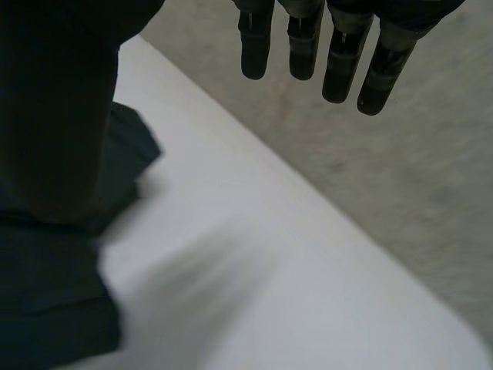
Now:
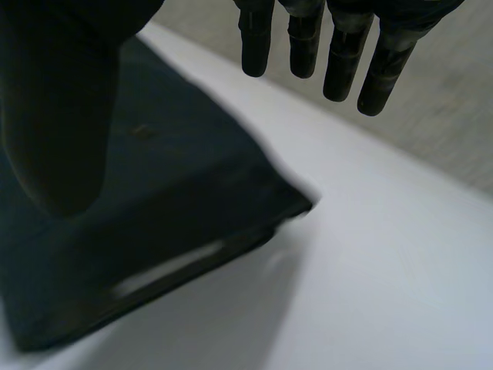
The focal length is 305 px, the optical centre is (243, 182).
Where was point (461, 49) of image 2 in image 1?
[454, 171]
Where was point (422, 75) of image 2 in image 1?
[414, 184]
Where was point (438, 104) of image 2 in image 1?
[425, 214]
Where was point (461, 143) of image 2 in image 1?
[441, 256]
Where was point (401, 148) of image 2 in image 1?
[383, 245]
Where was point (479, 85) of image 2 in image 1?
[465, 208]
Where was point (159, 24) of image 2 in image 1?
[182, 71]
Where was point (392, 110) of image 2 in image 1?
[381, 207]
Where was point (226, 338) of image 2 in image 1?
out of view
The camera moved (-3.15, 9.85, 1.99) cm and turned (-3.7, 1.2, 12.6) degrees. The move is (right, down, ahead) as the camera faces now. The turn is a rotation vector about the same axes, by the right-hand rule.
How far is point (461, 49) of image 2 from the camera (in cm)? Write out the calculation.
Match in image 1: (454, 171)
Lens distortion: small
Corrected for the turn = (454, 171) rotated by (3.7, -1.2, -12.6) degrees = (437, 107)
Disparity in y = 107 - 49 = 58 px
Pixels from centre = 107 - 182 = -75 px
Depth = (focal length * move down - pixels from centre * move ahead) / disparity = (305 * 9.85 - (-75) * 1.99) / 58 = (3004.25 - (-149.25)) / 58 = 3153.5 / 58 = 54.4 cm
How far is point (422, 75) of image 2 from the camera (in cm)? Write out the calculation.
Match in image 1: (414, 184)
Lens distortion: small
Corrected for the turn = (414, 184) rotated by (3.7, -1.2, -12.6) degrees = (401, 128)
Disparity in y = 128 - 75 = 53 px
Pixels from centre = 128 - 182 = -54 px
Depth = (focal length * move down - pixels from centre * move ahead) / disparity = (305 * 9.85 - (-54) * 1.99) / 53 = (3004.25 - (-107.46)) / 53 = 3111.71 / 53 = 58.7 cm
